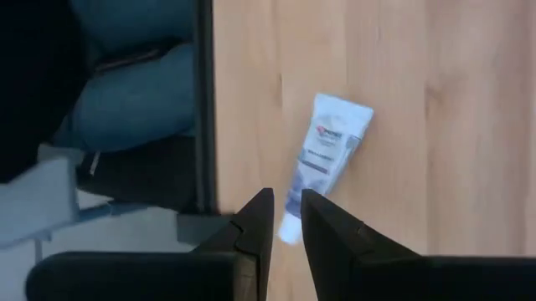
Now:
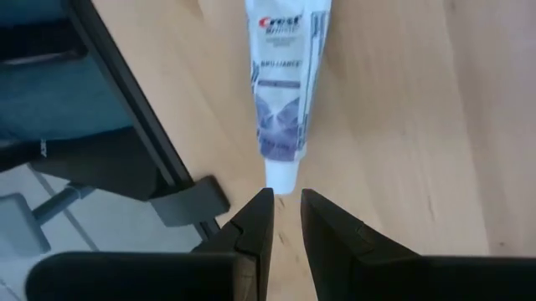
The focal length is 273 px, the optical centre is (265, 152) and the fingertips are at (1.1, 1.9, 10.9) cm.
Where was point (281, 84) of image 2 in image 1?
[316, 168]
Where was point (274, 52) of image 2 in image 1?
[319, 147]
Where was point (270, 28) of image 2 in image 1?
[322, 133]
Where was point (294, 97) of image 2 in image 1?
[321, 178]
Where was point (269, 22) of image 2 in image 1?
[323, 130]
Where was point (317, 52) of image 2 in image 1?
[346, 158]
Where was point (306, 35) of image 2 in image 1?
[342, 145]
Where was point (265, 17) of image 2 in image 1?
[321, 126]
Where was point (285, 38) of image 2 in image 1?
[329, 142]
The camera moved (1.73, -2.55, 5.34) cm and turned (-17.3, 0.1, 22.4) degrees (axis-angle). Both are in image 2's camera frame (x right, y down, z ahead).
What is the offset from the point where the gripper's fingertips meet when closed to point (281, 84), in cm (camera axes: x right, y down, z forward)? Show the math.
In image 1: (316, 168)
Lens distortion: small
Corrected for the turn = (316, 168) rotated by (17.3, -0.1, -22.4) degrees = (303, 65)
Parallax in x = 303 - 281 = 22 px
Pixels from centre = 303 - 265 = 38 px
Depth = (focal length × move right - pixels from centre × move ahead) / parallax = (273 × 1.73 - 38 × 5.34) / 22 = (472.29 - 202.92) / 22 = 269.37 / 22 = 12.2 cm
Right of the camera = (x - centre x) × depth / focal length = (281 - 265) × 12.2 / 273 = 0.7 cm
Down from the camera = (y - centre y) × depth / focal length = (84 - 152) × 12.2 / 273 = -3.0 cm
From the fingertips = (right, down, depth) - fingertips = (0.7, -3.0, 12.2) - (1.1, 1.9, 10.9) = (-0.4, -4.9, 1.3) cm
Is that point where the fingertips would close? no
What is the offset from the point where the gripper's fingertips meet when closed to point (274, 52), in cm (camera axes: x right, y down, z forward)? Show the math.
In image 1: (319, 147)
Lens distortion: small
Corrected for the turn = (319, 147) rotated by (17.3, -0.1, -22.4) degrees = (299, 42)
Parallax in x = 299 - 274 = 25 px
Pixels from centre = 299 - 265 = 34 px
Depth = (focal length × move right - pixels from centre × move ahead) / parallax = (273 × 1.73 - 34 × 5.34) / 25 = (472.29 - 181.56) / 25 = 290.73 / 25 = 11.6 cm
Right of the camera = (x - centre x) × depth / focal length = (274 - 265) × 11.6 / 273 = 0.4 cm
Down from the camera = (y - centre y) × depth / focal length = (52 - 152) × 11.6 / 273 = -4.2 cm
From the fingertips = (right, down, depth) - fingertips = (0.4, -4.2, 11.6) - (1.1, 1.9, 10.9) = (-0.7, -6.1, 0.7) cm
Is that point where the fingertips would close? no
